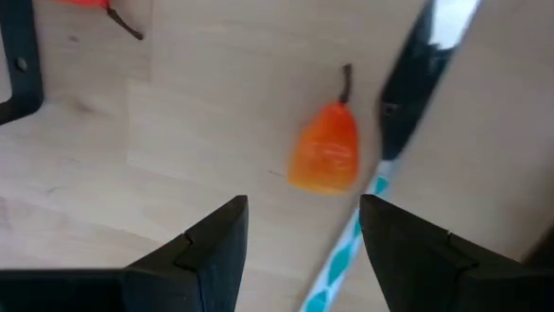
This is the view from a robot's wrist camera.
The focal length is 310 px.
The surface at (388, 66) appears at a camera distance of 116 mm.
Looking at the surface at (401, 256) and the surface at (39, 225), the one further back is the surface at (39, 225).
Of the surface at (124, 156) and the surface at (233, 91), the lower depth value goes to the surface at (233, 91).
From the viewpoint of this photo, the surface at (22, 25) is 127 mm away.
